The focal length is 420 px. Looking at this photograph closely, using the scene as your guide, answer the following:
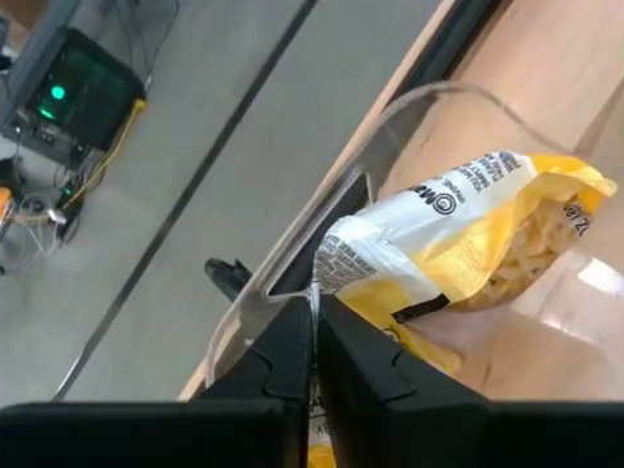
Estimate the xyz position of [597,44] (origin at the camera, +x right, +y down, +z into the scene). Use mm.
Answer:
(164, -109, 255)

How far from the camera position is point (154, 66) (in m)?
2.568

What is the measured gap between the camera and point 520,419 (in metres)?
0.036

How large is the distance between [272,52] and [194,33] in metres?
0.782

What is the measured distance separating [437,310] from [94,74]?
106.91 inches

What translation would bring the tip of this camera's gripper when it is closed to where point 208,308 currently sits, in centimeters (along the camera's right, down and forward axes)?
(-40.4, 27.0, 149.6)

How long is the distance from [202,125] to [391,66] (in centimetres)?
99.0

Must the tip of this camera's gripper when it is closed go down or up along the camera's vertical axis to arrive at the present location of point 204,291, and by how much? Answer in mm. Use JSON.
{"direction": "down", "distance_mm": 210}

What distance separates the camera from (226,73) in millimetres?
2097

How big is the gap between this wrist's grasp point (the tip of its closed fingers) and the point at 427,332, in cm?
2.9

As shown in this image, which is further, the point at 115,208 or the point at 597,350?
the point at 115,208

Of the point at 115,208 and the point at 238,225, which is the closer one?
the point at 238,225

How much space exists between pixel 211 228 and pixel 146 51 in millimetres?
1600

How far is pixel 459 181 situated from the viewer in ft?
0.327

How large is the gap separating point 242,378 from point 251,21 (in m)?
2.365

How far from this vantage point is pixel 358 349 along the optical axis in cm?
7.5

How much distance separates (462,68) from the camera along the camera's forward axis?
29.8 centimetres

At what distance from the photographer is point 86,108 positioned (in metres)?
2.353

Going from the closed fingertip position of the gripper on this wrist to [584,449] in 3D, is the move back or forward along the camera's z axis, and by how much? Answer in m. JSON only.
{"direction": "back", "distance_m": 0.072}

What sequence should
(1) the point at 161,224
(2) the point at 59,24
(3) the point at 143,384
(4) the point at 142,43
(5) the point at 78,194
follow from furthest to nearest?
(4) the point at 142,43 → (5) the point at 78,194 → (2) the point at 59,24 → (1) the point at 161,224 → (3) the point at 143,384

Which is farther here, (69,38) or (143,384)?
(69,38)

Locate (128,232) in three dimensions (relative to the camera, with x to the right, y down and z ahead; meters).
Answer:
(-0.952, -0.010, 2.104)

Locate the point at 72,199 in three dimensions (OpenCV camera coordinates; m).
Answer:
(-1.501, -0.216, 2.511)

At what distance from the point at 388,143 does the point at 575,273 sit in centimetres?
13.8

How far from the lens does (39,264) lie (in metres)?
2.526

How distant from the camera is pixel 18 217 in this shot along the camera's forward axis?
8.607 ft

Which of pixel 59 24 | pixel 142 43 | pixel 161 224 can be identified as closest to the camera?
pixel 161 224
